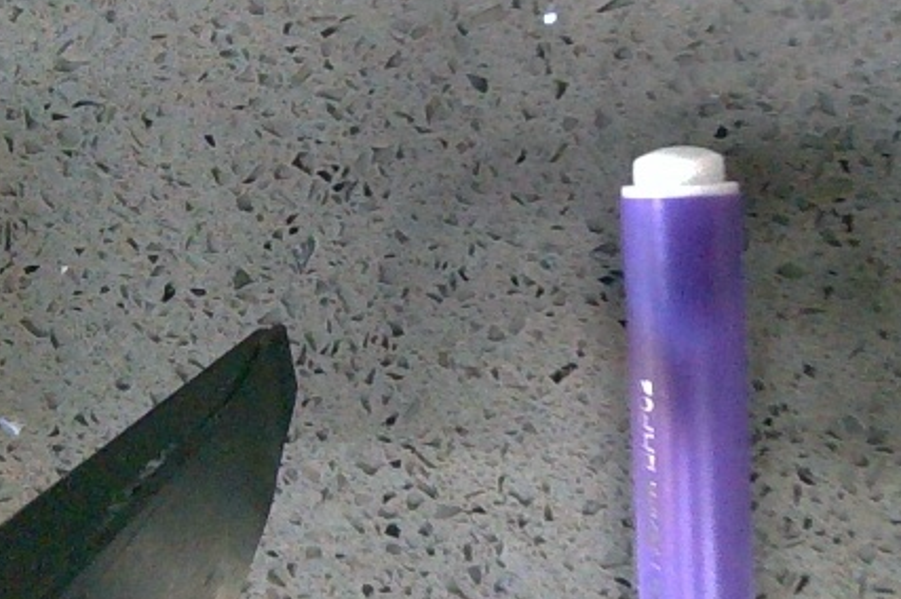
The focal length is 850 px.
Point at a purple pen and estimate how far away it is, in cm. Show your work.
Pixel: (682, 205)
Endpoints: (631, 416), (747, 411)
Size in pixels = √((747 − 631)² + (416 − 411)²) = 116 px
Physical size ≈ 1.5 cm
Distance = focal length × physical size / size in pixels = 850 × 1.5 / 116 = 11.0 cm
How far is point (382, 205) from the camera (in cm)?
12.1
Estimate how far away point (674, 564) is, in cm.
11.1
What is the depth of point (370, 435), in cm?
12.2
